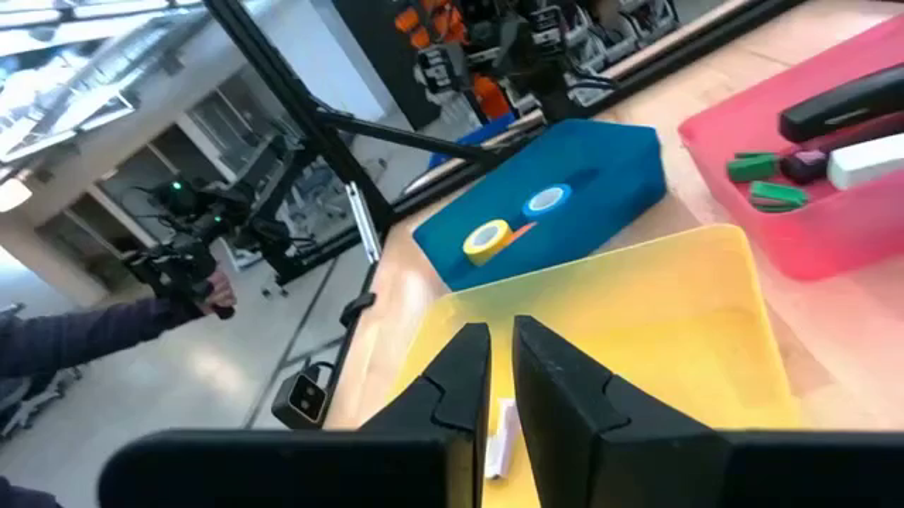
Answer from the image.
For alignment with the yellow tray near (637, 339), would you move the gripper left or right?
right

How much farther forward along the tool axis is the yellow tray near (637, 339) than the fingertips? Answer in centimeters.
21.0

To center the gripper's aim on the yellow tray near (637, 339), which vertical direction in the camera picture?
down

